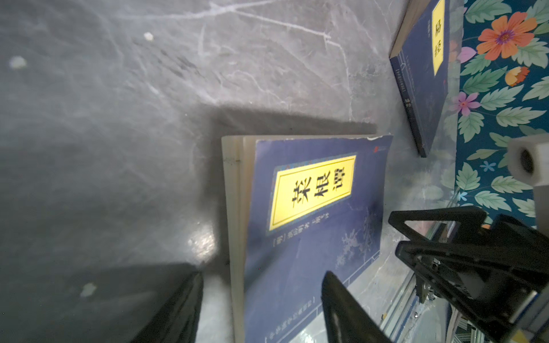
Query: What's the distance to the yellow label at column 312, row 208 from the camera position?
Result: Judging by eye, the yellow label at column 312, row 208 is 12.5 cm from the camera.
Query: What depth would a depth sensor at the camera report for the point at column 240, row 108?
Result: Relative to the camera, the point at column 240, row 108 sits at a depth of 10.6 cm.
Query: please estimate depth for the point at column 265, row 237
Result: Judging by eye, the point at column 265, row 237 is 9.9 cm from the camera.
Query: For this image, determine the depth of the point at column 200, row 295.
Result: The camera's distance to the point at column 200, row 295 comes out to 9.0 cm.
